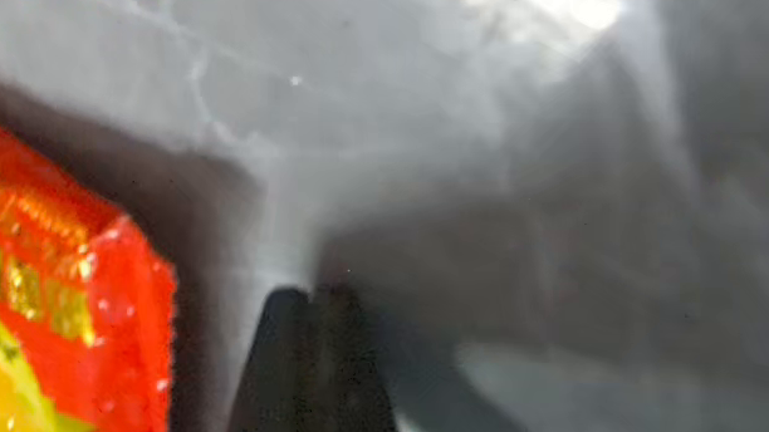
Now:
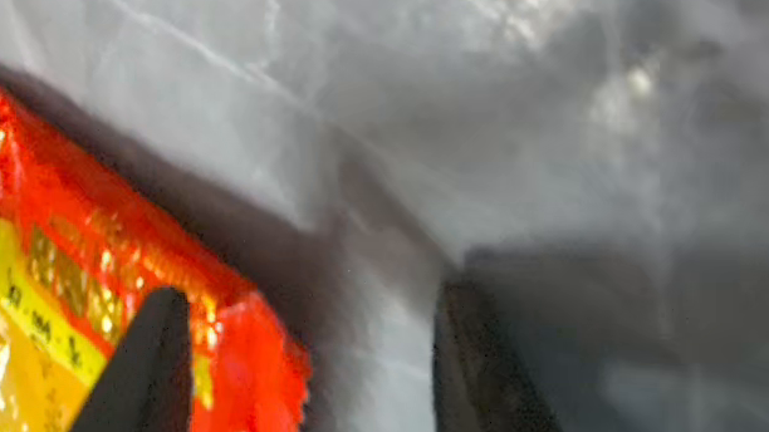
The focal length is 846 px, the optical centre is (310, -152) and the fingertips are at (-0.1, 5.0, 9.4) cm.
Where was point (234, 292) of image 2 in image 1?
[103, 219]
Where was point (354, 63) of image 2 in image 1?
out of view
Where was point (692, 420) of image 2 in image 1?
[540, 278]
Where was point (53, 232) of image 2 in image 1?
out of view
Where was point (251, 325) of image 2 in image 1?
[124, 252]
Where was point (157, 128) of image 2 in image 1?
[35, 73]
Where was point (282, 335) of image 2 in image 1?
[154, 258]
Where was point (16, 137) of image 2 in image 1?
out of view
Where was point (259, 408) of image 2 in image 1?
[142, 340]
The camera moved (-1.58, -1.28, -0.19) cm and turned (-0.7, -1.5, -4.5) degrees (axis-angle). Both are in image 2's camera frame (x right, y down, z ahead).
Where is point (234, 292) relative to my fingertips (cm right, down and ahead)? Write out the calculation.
In image 1: (103, 219)
Lens distortion: small
Without the rotation = (103, 219) rotated by (0.7, 1.5, 4.5) degrees = (100, 188)
Parallax in x = 100 − 234 = -134 px
Pixels from centre = 100 − 310 = -210 px
Depth = (focal length × move right − pixels from centre × move ahead) ÷ parallax = (846 × (-1.58) − (-210) × (-0.19)) ÷ (-134) = (-1336.68 − 39.9) ÷ (-134) = -1376.58 ÷ (-134) = 10.3 cm
Right of the camera ≈ -0.9 cm
Down from the camera ≈ 5.1 cm
Offset = (right, down, depth) − fingertips = (-0.9, 5.1, 10.3) − (-0.1, 5.0, 9.4) = (-0.8, 0.1, 0.9) cm
Between the fingers? maybe
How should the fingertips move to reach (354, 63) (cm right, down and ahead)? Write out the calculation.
In image 1: out of view, so can't triangulate
Estimated depth ≈ 9.7 cm
Right of the camera ≈ 0.5 cm
Down from the camera ≈ 2.3 cm
Offset = (right, down, depth) − fingertips = (0.5, 2.3, 9.7) − (-0.1, 5.0, 9.4) = (0.6, -2.7, 0.3) cm
Between the fingers? no
